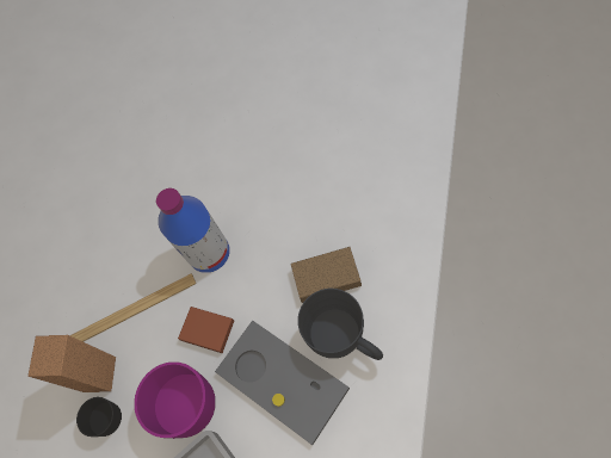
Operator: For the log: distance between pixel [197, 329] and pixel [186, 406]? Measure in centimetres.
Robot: about 10.0 cm
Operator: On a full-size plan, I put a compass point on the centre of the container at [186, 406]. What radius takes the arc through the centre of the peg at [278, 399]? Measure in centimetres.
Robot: about 12.9 cm
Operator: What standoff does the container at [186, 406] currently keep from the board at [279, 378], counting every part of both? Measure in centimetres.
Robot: about 1.4 cm
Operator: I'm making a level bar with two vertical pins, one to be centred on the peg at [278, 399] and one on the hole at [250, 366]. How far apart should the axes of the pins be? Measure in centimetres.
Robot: about 5.9 cm
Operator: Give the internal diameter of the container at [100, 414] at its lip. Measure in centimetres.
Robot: about 4.6 cm
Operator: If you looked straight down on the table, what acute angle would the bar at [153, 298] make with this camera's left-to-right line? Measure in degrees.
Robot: about 27 deg
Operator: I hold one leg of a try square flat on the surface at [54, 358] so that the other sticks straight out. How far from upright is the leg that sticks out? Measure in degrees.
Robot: about 0 deg
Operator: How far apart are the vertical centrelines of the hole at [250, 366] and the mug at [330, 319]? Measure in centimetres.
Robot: about 12.0 cm
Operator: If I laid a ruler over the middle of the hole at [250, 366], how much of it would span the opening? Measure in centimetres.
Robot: about 4.2 cm
